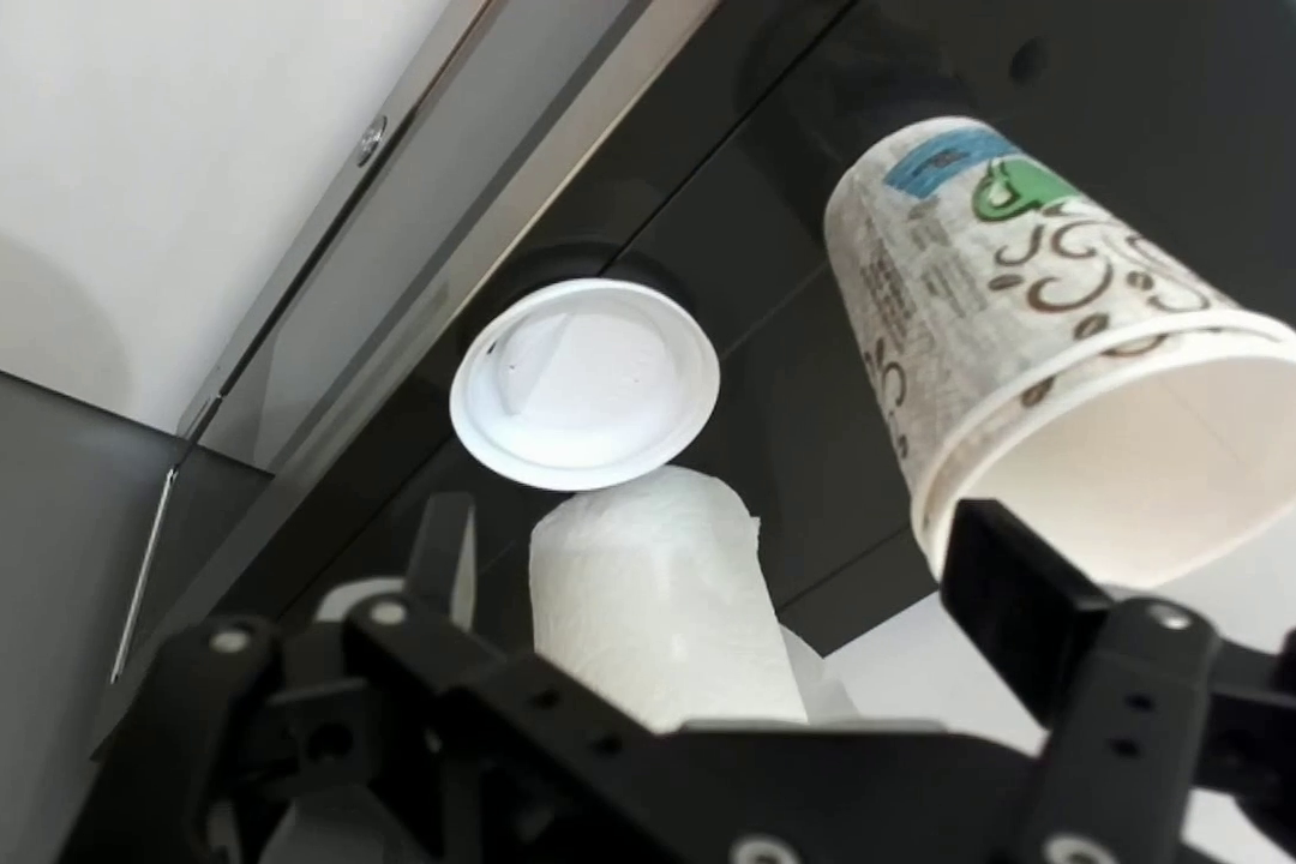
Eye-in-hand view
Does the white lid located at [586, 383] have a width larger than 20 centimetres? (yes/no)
No
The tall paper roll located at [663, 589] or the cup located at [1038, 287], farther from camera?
tall paper roll
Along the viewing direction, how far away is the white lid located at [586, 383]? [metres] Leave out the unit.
0.320
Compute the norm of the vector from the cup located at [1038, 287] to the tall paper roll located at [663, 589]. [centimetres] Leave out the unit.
17.0
